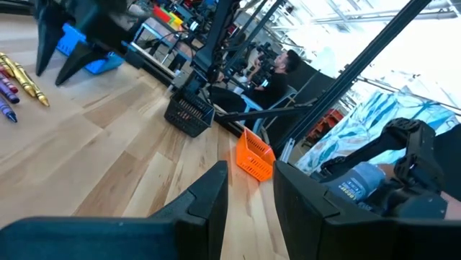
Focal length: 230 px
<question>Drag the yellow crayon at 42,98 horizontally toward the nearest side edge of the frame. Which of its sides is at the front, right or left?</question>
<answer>left</answer>
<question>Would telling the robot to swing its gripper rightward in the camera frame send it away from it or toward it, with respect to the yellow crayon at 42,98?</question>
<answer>away from it</answer>
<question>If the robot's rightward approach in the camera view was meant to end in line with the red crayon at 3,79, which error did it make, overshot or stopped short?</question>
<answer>overshot</answer>
